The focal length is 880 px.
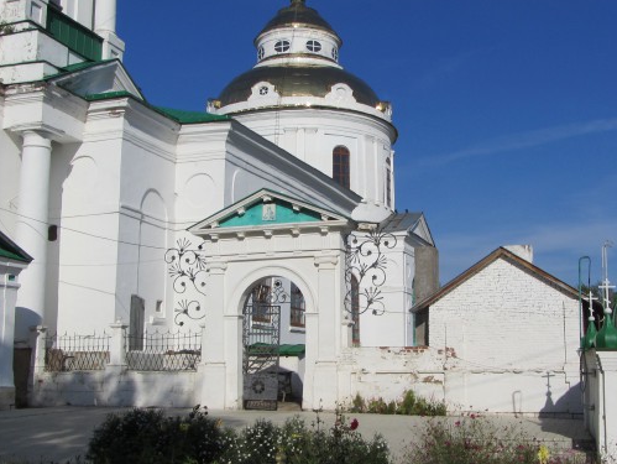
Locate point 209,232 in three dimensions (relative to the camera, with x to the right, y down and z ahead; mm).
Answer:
(-2124, 0, 19004)

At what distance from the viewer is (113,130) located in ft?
80.2

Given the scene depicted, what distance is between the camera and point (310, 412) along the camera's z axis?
17362 millimetres

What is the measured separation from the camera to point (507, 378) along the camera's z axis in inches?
712

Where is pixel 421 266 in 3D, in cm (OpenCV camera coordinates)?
(470, 144, 3645)

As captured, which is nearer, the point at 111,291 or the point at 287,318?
the point at 111,291

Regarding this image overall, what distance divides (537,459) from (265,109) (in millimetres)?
32315

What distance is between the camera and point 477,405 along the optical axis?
17.8m

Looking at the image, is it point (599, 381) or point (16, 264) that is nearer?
point (599, 381)

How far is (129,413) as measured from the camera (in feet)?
31.1

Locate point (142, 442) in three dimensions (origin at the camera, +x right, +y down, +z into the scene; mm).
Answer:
(-1629, 2071, 8732)

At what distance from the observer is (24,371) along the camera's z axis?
20.1 meters

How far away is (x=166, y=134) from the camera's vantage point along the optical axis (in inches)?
1046

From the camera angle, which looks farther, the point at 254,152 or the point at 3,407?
the point at 254,152

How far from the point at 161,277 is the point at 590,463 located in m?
16.9

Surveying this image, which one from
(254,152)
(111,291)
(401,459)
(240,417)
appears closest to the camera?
(401,459)

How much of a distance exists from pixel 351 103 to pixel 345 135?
5.15ft

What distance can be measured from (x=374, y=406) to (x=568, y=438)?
4.99 meters

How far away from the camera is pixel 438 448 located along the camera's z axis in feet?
27.9

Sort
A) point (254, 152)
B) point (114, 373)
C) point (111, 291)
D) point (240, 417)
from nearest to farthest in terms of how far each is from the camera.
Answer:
point (240, 417) → point (114, 373) → point (111, 291) → point (254, 152)

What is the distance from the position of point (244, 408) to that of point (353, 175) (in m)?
22.8

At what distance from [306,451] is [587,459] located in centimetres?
394

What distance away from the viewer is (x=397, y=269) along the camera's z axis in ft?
119
